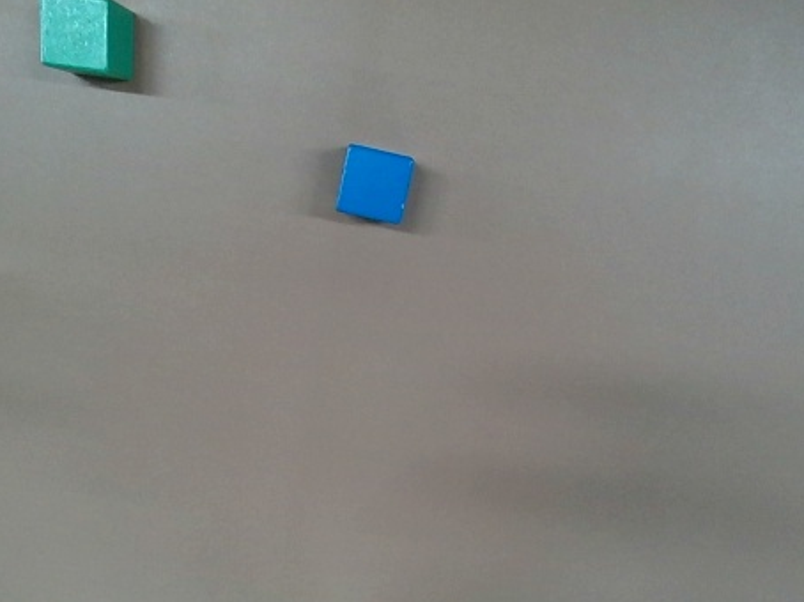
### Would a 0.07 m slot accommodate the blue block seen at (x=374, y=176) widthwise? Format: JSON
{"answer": true}

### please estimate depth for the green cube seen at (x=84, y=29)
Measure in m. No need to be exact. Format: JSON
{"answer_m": 0.47}

